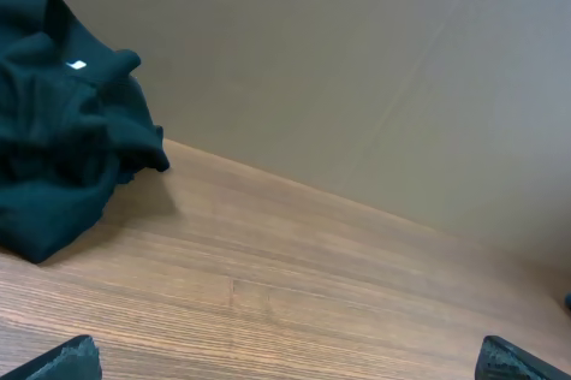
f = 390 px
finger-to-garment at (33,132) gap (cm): 30.0
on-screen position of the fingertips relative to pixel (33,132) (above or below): below
